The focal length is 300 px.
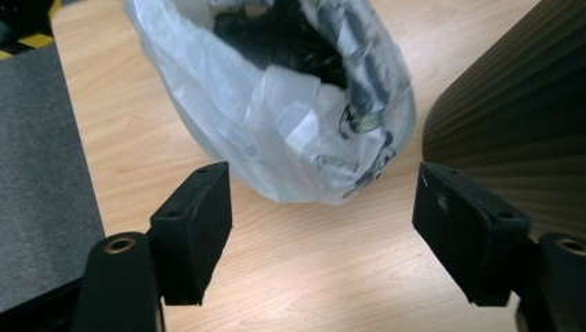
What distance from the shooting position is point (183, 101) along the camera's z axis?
0.227 meters

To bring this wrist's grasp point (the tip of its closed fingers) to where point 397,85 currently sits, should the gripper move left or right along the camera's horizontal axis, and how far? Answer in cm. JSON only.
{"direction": "right", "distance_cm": 5.8}

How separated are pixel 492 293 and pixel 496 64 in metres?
0.196

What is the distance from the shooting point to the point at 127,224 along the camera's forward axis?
14.88 inches

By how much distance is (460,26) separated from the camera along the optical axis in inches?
14.62

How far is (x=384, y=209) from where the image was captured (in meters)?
0.361

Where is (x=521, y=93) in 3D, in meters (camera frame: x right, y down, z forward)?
(0.132, -0.042, 0.172)

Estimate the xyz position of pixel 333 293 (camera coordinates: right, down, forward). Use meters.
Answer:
(0.048, 0.152, 0.358)

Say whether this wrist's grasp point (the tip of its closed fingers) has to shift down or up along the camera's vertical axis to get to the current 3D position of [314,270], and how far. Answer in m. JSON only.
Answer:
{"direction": "down", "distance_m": 0.117}

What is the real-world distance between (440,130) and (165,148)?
0.324m

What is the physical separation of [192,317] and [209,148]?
0.229m

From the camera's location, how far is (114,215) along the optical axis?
38.0 cm

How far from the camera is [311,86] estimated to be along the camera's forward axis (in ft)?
0.662

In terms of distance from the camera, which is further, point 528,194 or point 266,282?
point 266,282

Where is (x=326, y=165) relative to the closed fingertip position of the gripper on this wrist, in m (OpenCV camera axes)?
(0.009, -0.008, 0.058)

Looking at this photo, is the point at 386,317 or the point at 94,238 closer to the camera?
the point at 386,317

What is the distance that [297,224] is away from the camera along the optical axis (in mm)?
366

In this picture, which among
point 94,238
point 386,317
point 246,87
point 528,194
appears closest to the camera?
point 528,194

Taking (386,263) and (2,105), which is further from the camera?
(2,105)

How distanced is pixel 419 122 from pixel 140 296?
37.0cm

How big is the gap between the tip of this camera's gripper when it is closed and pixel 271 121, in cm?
8.7

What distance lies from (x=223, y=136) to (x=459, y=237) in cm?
20.2

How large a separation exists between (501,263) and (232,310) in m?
0.353

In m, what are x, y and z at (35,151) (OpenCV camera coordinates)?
(-0.921, -0.055, 1.060)

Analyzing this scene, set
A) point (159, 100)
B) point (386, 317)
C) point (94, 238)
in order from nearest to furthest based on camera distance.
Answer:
point (386, 317) < point (159, 100) < point (94, 238)

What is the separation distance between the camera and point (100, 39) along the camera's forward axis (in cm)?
39.8

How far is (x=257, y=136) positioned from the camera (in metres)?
0.202
